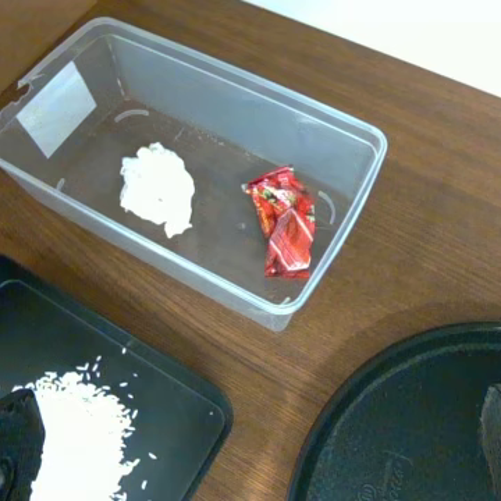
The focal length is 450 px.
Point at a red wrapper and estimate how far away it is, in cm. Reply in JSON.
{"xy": [279, 192], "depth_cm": 43.0}
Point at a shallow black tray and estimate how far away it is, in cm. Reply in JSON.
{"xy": [3, 331], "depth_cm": 40.0}
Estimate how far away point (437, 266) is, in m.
0.435
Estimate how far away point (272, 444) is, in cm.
36.8
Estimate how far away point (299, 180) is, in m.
0.470
